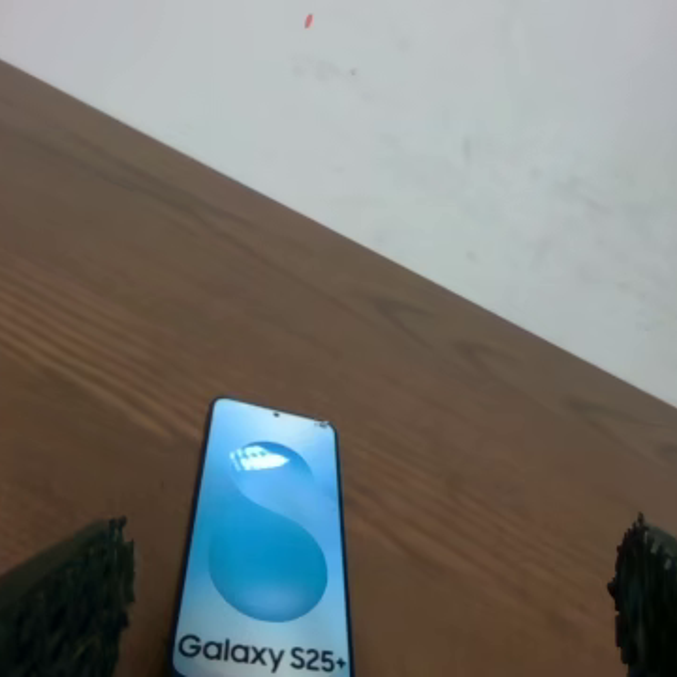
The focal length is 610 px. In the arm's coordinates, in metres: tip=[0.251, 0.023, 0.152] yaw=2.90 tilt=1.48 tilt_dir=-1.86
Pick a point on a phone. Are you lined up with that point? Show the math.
Phone: at (264, 591)
Going straight down, the gripper lands: below the image
Offset right in the image ≈ 0.020 m
Offset up in the image ≈ 0.103 m
Image right, in the arm's axes = (cos(yaw), sin(yaw)) = (cos(2.90), sin(2.90)) = (-0.971, 0.239)
Image up, in the arm's axes = (-sin(yaw), cos(yaw)) = (-0.239, -0.971)
Move = offset right × image right + offset up × image up = 0.020 × (-0.971, 0.239) + 0.103 × (-0.239, -0.971) = (-0.044, -0.095) m
Goal = tip + move = (0.251, 0.023) + (-0.044, -0.095) = (0.207, -0.072) m
Length of the move = √((-0.044)² + (-0.095)²) = 0.105 m
Lined up (within 0.02 m)? 0.105 ≥ 0.02, so no
